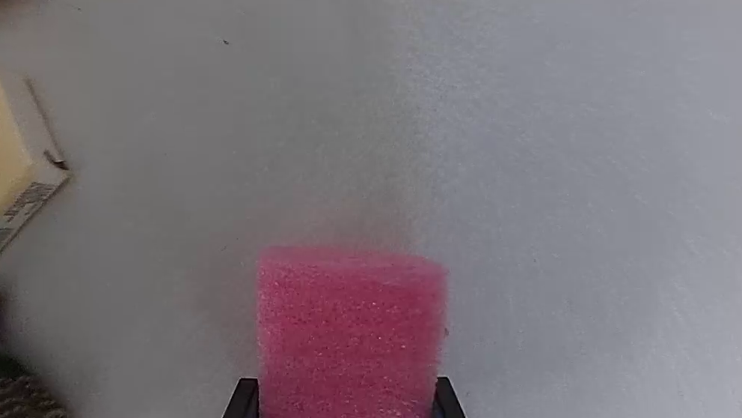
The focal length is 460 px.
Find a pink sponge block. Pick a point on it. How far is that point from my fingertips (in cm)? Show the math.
Where the fingertips would meet: at (347, 403), depth: about 12.9 cm
Pink sponge block: at (351, 327), depth: about 10.6 cm
Ahead = object depth - fingertip depth = 10.6 - 12.9 = -2.3 cm
Right of the fingertips: about 0.1 cm
Down from the fingertips: about -2.5 cm
Straight-line distance = sqrt(ahead^2 + right^2 + down^2) = sqrt((-2.3)^2 + 0.1^2 + (-2.5)^2) = 3.4 cm
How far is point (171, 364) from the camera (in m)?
0.15
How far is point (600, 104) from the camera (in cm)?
13.7
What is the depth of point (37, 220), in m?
0.15
